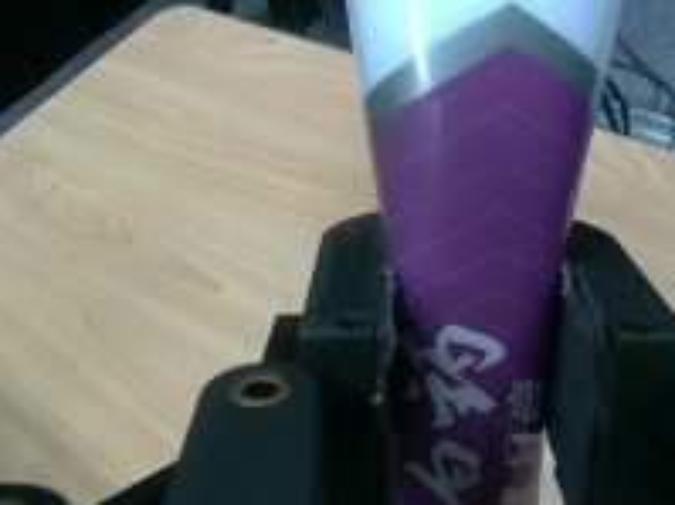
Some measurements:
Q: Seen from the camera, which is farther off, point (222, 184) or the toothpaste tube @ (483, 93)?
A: Point (222, 184)
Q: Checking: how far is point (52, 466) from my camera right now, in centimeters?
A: ~35.3cm
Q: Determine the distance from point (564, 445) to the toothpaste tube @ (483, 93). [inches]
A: ~1.7in
